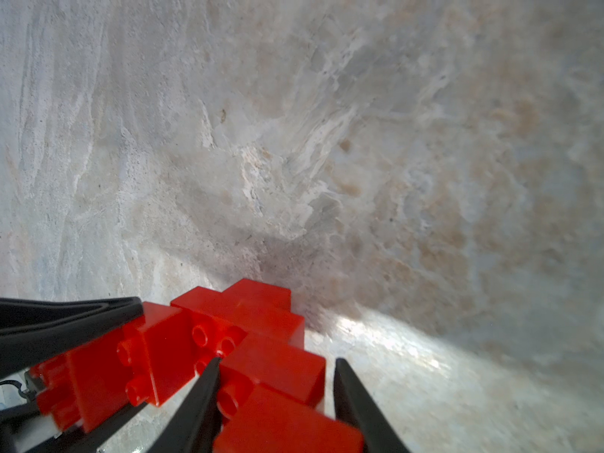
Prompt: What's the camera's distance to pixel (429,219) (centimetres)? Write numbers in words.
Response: Ten centimetres

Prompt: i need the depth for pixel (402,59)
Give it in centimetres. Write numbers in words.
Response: Ten centimetres

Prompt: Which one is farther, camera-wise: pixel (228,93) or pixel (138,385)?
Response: Pixel (228,93)

